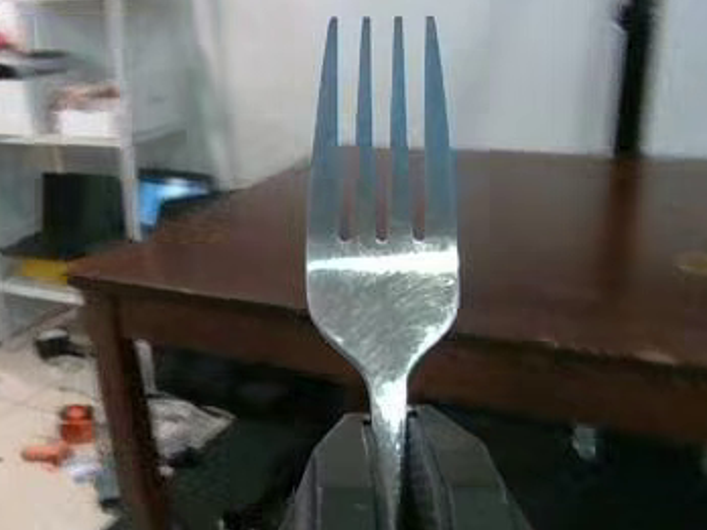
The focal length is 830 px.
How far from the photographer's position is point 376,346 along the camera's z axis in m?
0.11

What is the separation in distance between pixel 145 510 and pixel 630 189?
2.202ft

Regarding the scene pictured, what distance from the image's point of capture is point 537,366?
0.60 meters

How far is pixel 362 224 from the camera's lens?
0.429ft

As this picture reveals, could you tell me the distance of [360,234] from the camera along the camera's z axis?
0.426 ft

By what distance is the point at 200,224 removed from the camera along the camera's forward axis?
0.93 m

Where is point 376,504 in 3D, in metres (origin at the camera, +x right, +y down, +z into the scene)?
(0.002, 0.025, 0.084)

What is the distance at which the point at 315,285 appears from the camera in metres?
0.13

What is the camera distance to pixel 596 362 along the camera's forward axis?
582 mm

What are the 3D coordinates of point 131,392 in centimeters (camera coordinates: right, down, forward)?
(-23.0, 13.2, 82.7)

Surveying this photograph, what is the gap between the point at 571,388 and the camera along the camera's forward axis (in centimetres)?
60.2

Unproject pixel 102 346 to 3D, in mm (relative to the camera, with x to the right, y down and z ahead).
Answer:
(-254, 82, 813)

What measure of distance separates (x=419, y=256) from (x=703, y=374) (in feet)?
1.60

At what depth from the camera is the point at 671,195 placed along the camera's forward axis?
3.205 feet
